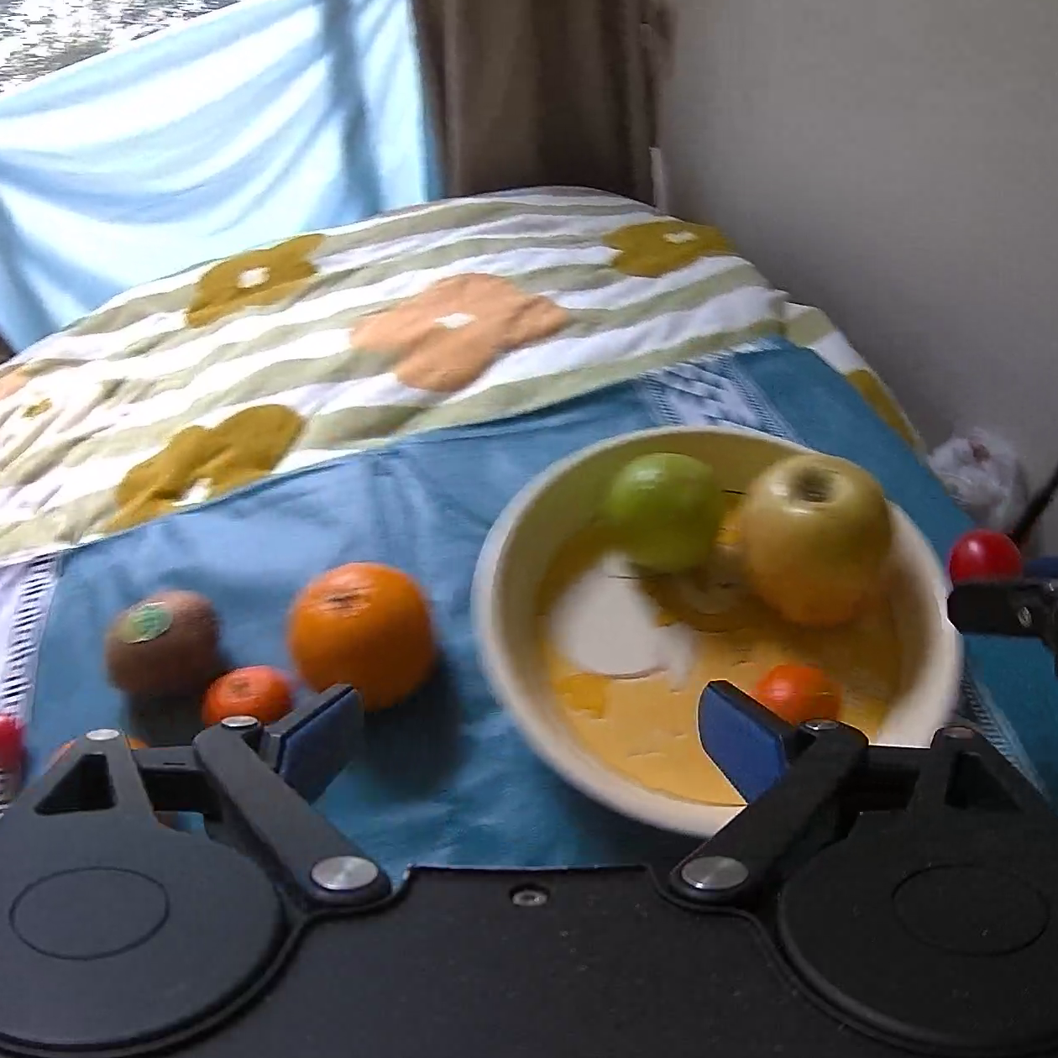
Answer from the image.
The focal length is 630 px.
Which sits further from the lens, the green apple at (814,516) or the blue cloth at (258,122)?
the blue cloth
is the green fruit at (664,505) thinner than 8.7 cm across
yes
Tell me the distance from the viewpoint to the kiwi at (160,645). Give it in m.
about 0.242 m
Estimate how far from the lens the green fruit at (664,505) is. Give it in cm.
about 25.8 cm
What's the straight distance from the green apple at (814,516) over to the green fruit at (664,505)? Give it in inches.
about 2.5 in
